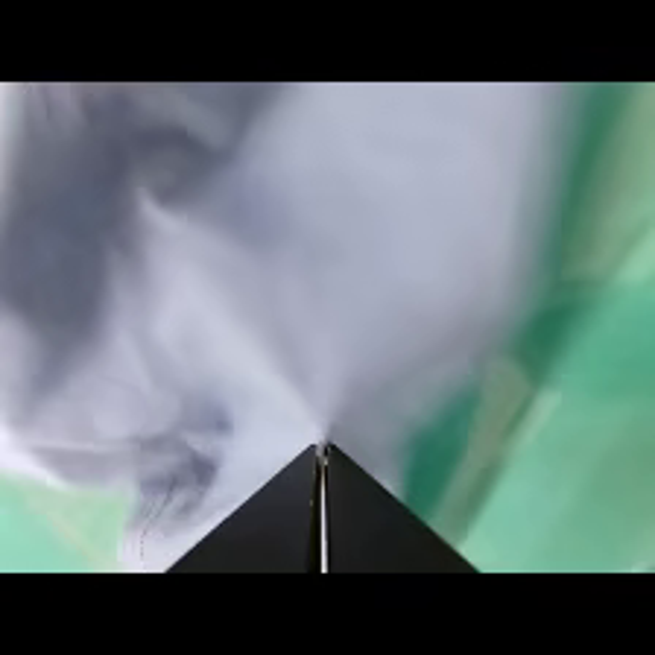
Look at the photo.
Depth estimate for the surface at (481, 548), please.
The camera is 21.4cm from the surface at (481, 548).
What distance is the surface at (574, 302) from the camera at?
The surface at (574, 302) sits about 18.0cm away.
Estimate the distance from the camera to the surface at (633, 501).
That's 18.7cm.
